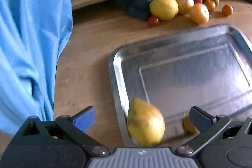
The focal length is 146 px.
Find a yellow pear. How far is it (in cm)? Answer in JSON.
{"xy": [145, 124], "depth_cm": 17.4}
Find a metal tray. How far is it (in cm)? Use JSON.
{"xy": [200, 45], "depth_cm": 27.8}
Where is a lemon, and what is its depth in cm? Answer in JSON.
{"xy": [164, 6], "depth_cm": 28.4}
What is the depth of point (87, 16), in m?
0.355
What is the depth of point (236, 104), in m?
0.218
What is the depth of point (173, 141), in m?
0.205
